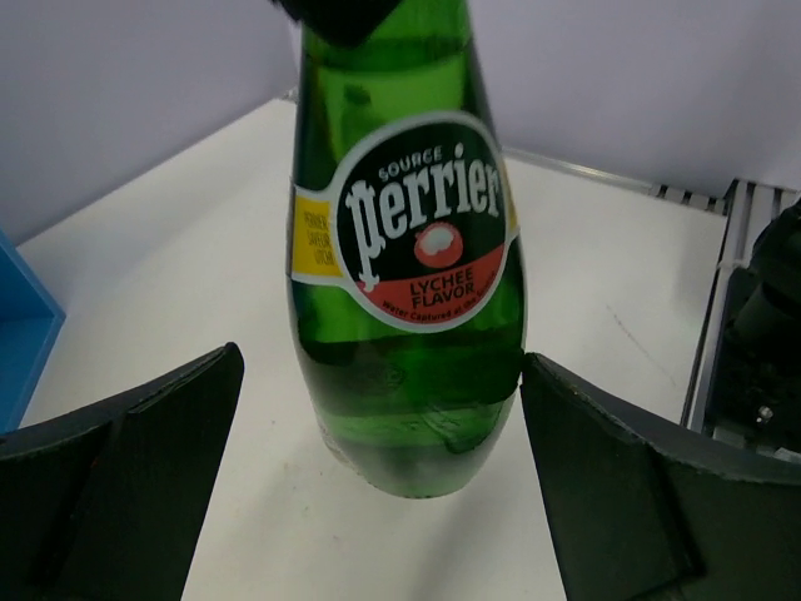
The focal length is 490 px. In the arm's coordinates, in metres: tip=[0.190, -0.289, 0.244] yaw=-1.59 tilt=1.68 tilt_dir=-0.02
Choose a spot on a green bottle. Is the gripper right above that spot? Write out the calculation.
Green bottle: pixel (407, 281)
Where the gripper would land: (379, 361)
Offset right in the image ≈ 0.009 m
Offset up in the image ≈ -0.015 m, after correcting for the viewing angle (in raw pixels, the point is above the landing spot)
Image right, in the arm's axes = (cos(yaw), sin(yaw)) = (cos(-1.59), sin(-1.59)) = (-0.019, -1.000)
Image up, in the arm's axes = (-sin(yaw), cos(yaw)) = (1.000, -0.019)
Move = offset right × image right + offset up × image up = 0.009 × (-0.019, -1.000) + (-0.015) × (1.000, -0.019) = (-0.015, -0.009) m
Goal = tip + move = (0.190, -0.289) + (-0.015, -0.009) = (0.175, -0.298) m
Distance to move = √((-0.015)² + (-0.009)²) = 0.017 m
Lined up (within 0.02 m)? 0.017 < 0.02, so yes
